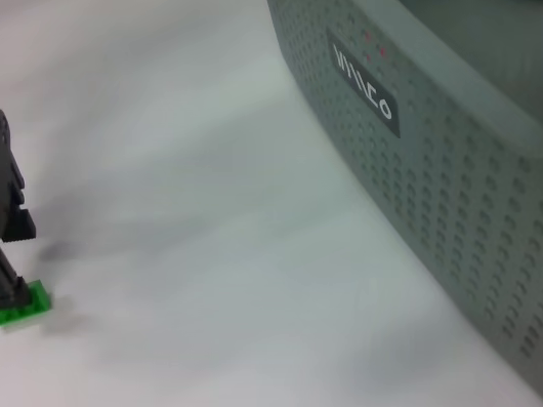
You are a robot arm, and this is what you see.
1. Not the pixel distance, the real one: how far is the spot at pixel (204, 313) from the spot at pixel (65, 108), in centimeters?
18.8 cm
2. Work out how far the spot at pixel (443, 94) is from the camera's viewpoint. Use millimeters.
183 mm
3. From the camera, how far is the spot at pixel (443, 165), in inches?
8.4 in
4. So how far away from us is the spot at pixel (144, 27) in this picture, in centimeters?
44.8 cm
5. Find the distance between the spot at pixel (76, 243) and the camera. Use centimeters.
35.6 cm
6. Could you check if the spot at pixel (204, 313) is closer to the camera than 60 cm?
yes
